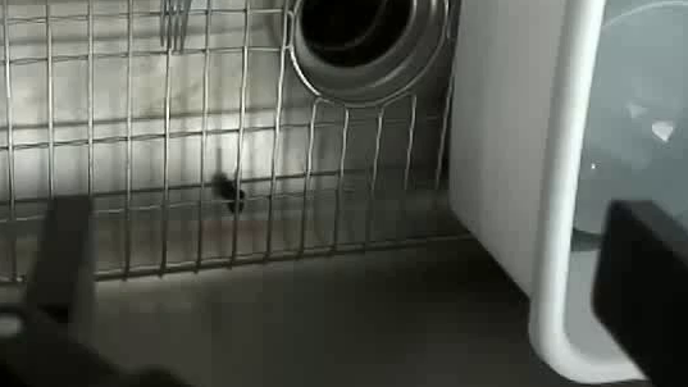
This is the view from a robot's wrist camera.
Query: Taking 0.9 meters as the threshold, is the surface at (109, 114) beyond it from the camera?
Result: nope
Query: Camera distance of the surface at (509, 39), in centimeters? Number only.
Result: 64.8
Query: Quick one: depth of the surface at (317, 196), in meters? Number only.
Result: 0.741
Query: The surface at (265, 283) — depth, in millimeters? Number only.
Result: 719
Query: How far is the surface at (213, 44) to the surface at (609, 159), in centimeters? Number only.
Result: 30.5
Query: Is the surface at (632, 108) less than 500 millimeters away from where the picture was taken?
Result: nope
